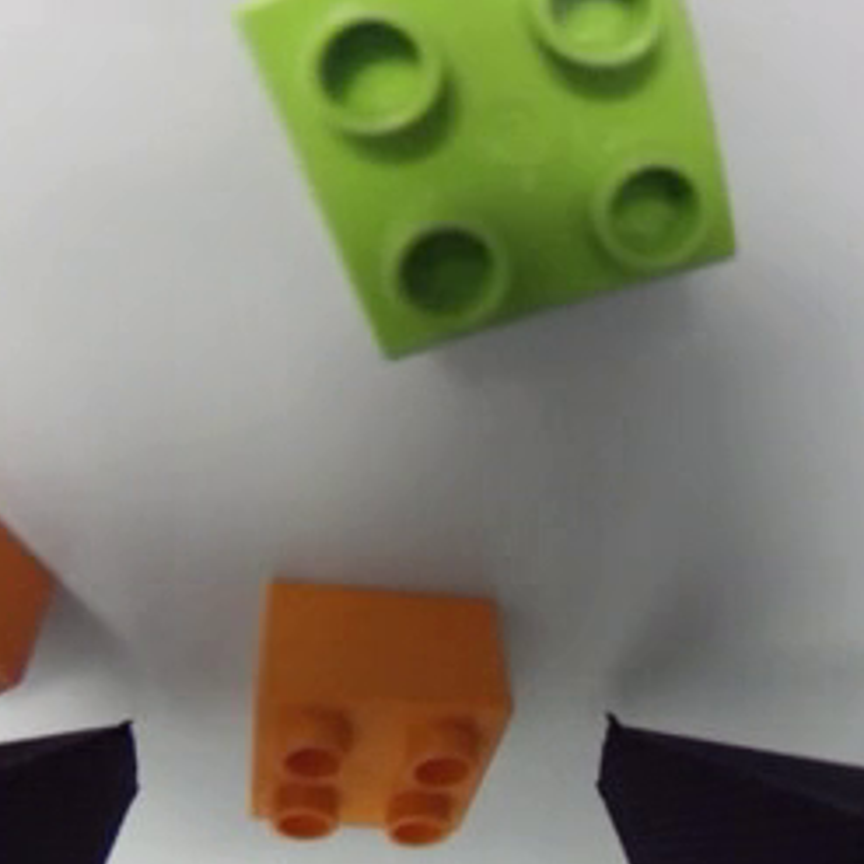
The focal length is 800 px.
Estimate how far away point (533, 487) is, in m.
0.095
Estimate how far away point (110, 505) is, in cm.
9.7
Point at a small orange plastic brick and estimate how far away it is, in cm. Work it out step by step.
Location: (383, 708)
Opposite edges: (254, 707), (505, 723)
Apparent span = sqrt((505 - 254)^2 + (723 - 707)^2) = 252 px
Real span ≈ 3.0 cm
Distance from the camera = focal length * real span / apparent span = 800 * 3.0 / 252 = 9.5 cm
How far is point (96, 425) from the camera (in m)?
0.089
